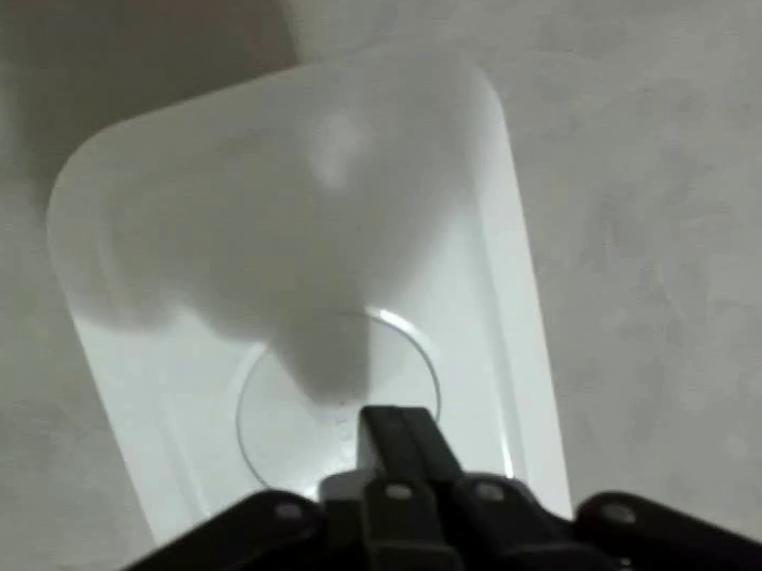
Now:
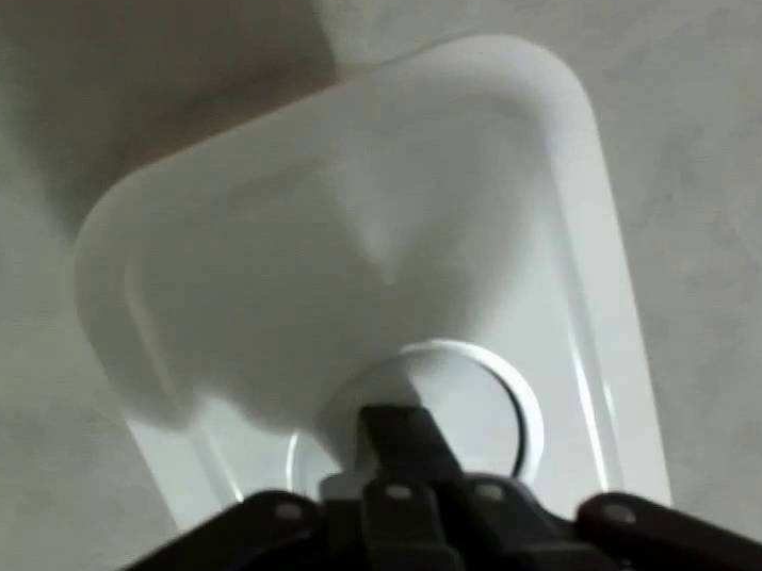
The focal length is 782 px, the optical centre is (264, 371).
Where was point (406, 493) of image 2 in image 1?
on the gripper
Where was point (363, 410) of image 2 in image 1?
moved
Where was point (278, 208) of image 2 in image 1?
[229, 196]
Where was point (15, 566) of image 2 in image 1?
out of view
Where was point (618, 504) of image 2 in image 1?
on the gripper
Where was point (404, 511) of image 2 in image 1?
on the gripper
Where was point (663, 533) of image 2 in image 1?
on the gripper
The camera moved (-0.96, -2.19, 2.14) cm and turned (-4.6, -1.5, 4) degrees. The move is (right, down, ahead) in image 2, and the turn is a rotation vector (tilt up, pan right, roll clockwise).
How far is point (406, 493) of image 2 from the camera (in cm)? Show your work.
Same point in image 1: it moves with the camera, so can't triangulate
Depth ≈ 12.6 cm
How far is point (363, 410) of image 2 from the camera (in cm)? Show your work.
Same point in image 1: it moved, so can't triangulate
Depth ≈ 16.6 cm
